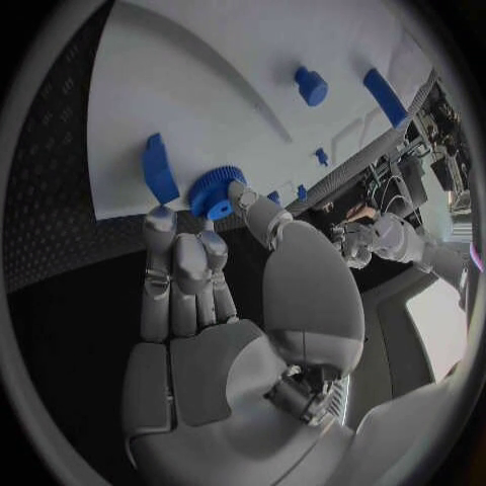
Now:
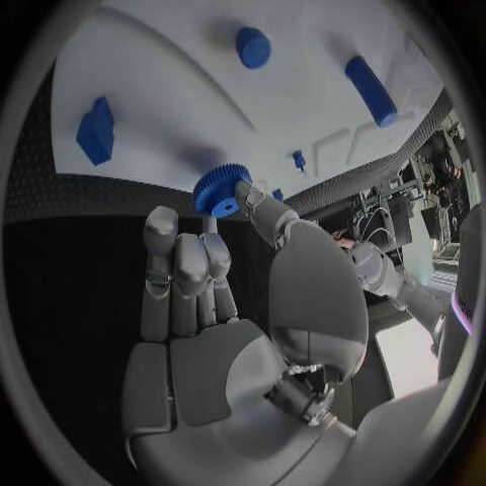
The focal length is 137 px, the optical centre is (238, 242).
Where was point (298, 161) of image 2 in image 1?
[321, 157]
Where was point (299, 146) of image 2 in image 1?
[321, 144]
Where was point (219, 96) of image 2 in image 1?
[266, 118]
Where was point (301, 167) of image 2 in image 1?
[324, 162]
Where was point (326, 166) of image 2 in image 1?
[343, 154]
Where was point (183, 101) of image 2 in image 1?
[237, 127]
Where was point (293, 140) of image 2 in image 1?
[317, 141]
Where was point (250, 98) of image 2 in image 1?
[290, 116]
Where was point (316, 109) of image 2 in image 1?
[337, 112]
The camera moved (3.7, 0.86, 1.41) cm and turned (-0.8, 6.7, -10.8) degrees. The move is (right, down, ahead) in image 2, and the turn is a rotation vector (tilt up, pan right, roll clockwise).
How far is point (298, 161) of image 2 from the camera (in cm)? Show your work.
Match in image 1: (321, 157)
Lens distortion: too large to triangulate
Depth ≈ 15.2 cm
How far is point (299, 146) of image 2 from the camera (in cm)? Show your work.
Match in image 1: (321, 144)
Lens distortion: too large to triangulate
Depth ≈ 14.2 cm
